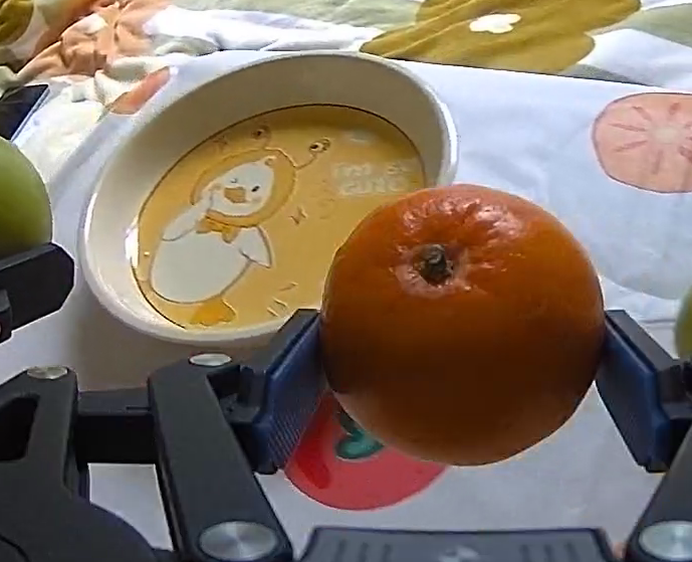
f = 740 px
**Question:** By how much does the camera's distance to point [440, 131] exceed its distance to point [235, 494]? No need to be exact. Tell me briefly.
**Answer:** Point [440, 131] is 28 cm farther back.

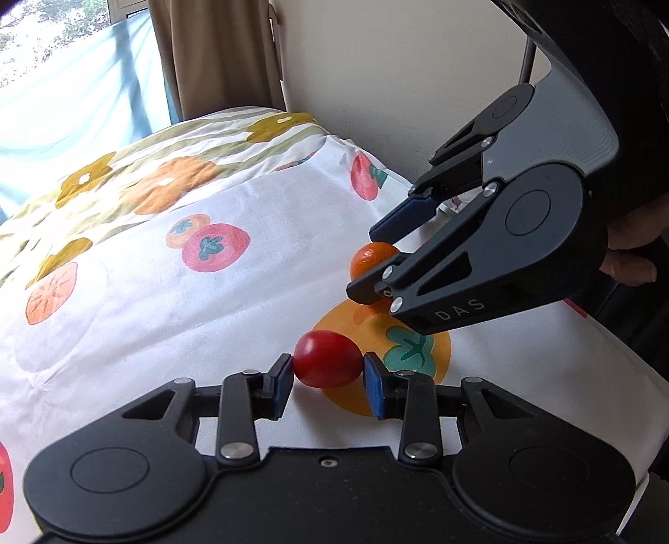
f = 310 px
**Question:** By how much does the camera's distance to point [232, 86] exceed its distance to point [76, 365]? No need to be exact. Tell me briefly.
**Answer:** Point [232, 86] is 97 cm farther back.

